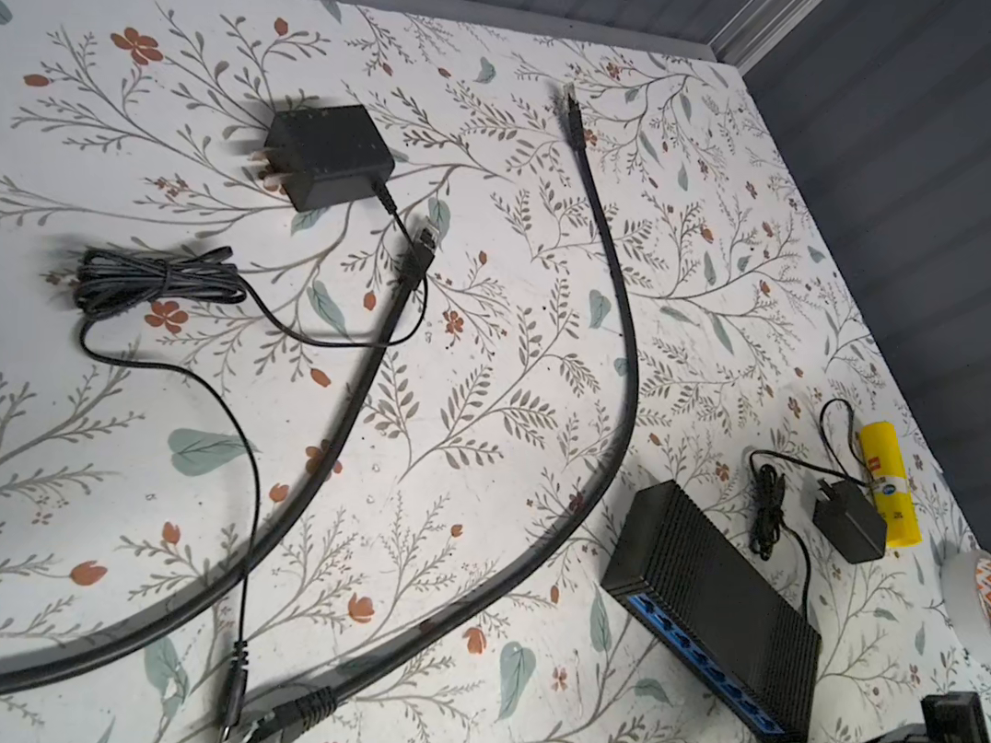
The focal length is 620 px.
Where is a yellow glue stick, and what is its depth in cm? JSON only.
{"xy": [891, 493], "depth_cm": 51.0}
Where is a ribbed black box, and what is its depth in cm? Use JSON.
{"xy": [682, 581], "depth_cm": 32.7}
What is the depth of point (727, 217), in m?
0.541
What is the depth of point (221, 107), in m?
0.294
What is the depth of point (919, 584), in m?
0.526
